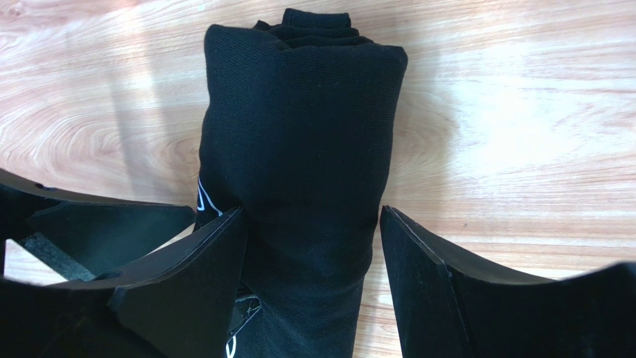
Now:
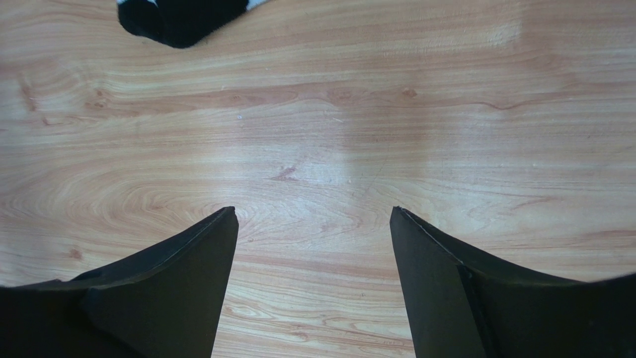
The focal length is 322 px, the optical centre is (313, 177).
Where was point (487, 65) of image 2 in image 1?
out of view
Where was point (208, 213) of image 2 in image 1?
[174, 156]
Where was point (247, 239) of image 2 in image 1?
hidden
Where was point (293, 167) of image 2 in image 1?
hidden
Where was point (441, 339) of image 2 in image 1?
on the gripper
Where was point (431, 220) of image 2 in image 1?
[490, 142]
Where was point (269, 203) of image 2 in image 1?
hidden
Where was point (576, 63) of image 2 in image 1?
out of view
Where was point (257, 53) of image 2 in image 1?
out of view
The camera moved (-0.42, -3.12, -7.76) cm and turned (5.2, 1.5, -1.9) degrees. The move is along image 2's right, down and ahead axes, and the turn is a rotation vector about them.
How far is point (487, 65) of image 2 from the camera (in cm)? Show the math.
In image 1: out of view, so can't triangulate
Depth ≈ 20.7 cm
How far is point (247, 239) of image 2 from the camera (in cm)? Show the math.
In image 1: hidden, so can't triangulate
Depth ≈ 28.1 cm
